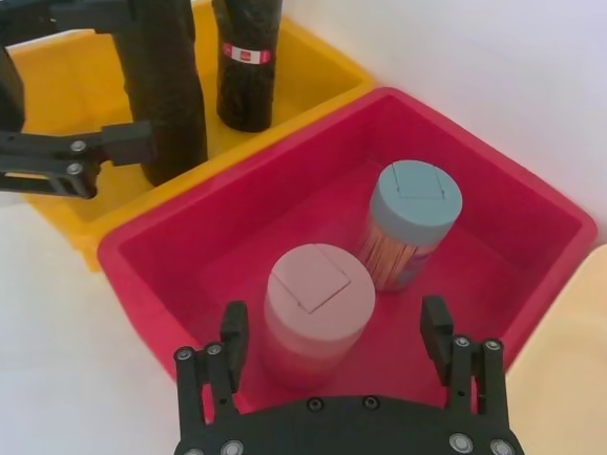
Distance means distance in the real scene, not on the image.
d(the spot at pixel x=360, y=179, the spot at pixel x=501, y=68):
13 centimeters
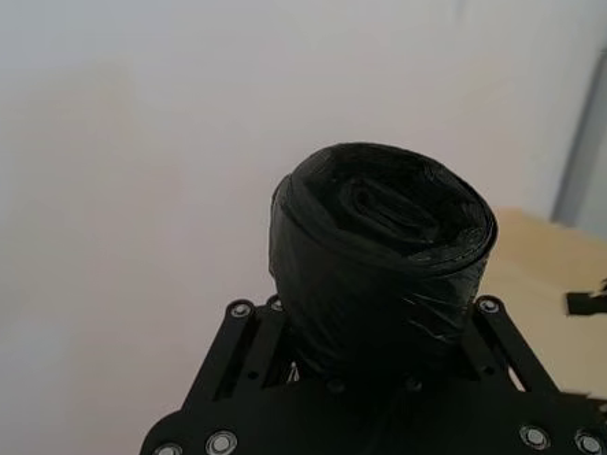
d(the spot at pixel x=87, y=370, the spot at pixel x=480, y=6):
38 centimeters
